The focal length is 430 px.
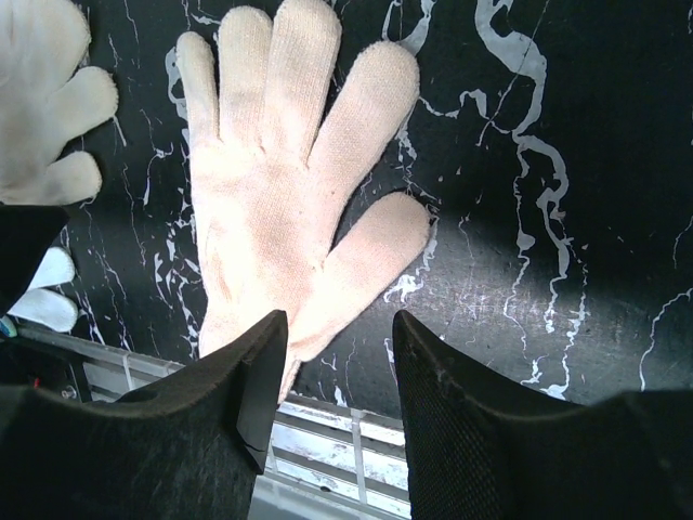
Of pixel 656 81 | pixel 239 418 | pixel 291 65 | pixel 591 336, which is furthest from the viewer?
pixel 291 65

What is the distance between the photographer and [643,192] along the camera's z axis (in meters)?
0.149

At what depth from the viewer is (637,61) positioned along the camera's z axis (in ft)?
0.457

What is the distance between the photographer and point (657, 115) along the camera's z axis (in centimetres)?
14.1

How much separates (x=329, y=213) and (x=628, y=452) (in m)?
0.178

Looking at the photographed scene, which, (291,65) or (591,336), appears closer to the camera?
(591,336)

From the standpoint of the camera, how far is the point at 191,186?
0.241 meters

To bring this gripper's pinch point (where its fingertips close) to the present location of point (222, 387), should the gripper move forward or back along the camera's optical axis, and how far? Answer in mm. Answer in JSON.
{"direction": "back", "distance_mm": 70}

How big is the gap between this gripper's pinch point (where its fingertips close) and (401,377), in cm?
3.2

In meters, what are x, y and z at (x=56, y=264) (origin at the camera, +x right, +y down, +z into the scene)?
(-0.236, 0.000, 0.341)

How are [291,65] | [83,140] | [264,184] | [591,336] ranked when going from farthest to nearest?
1. [83,140]
2. [264,184]
3. [291,65]
4. [591,336]

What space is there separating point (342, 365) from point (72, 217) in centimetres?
24.1

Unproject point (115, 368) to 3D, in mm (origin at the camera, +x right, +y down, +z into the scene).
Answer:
(-194, 87, 353)

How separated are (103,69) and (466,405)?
0.292 meters

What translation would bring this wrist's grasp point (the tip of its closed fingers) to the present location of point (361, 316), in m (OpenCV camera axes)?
(0.010, 0.008, 0.072)

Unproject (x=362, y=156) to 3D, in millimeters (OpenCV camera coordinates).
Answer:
(7, -48, 188)

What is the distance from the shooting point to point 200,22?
21.6 centimetres

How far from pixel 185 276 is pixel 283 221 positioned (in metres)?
0.102

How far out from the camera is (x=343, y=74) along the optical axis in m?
0.188

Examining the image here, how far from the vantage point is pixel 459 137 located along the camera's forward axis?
0.173 metres

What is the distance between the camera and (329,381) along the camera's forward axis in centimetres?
24.5

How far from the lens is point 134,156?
26.7cm

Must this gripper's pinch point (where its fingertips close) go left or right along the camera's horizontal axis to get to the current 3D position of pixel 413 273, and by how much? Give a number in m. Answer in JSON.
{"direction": "right", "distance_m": 0.033}

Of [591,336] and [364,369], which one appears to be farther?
[364,369]

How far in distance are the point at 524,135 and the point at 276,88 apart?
4.41 inches

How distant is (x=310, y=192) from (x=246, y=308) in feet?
0.262
